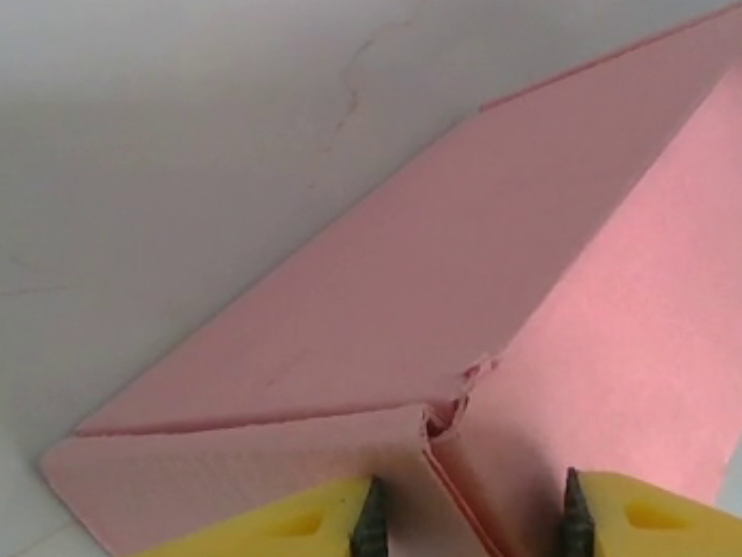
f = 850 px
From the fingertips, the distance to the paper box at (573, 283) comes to 3.2 cm.
